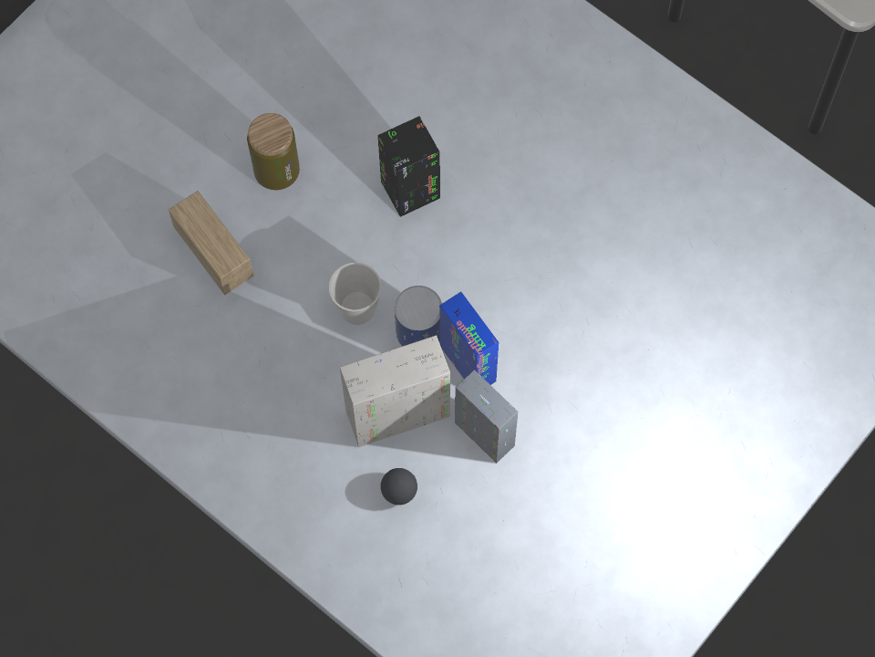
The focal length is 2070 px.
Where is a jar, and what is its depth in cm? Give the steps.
Pixel: (273, 151)
Opposite edges: (251, 156), (295, 147)
Span in pixels = sqrt((295 - 251)^2 + (156 - 147)^2) = 45 px
Physical span ≈ 7.2 cm
Distance from the camera = focal length * physical span / span in pixels = 2070 * 7.2 / 45 = 331.2 cm
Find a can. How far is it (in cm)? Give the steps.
Pixel: (416, 315)
Opposite edges: (418, 286), (418, 340)
Span in pixels = 340 - 286 = 54 px
Physical span ≈ 8.4 cm
Distance from the camera = focal length * physical span / span in pixels = 2070 * 8.4 / 54 = 322.0 cm
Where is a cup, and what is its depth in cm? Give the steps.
Pixel: (355, 292)
Opposite edges: (344, 319), (363, 263)
Span in pixels = sqrt((363 - 344)^2 + (319 - 263)^2) = 59 px
Physical span ≈ 9.2 cm
Distance from the camera = focal length * physical span / span in pixels = 2070 * 9.2 / 59 = 322.8 cm
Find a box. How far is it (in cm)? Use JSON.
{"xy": [409, 166], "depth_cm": 319.2}
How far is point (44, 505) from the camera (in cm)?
395.9
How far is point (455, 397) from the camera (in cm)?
310.9
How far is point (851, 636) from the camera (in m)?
3.863
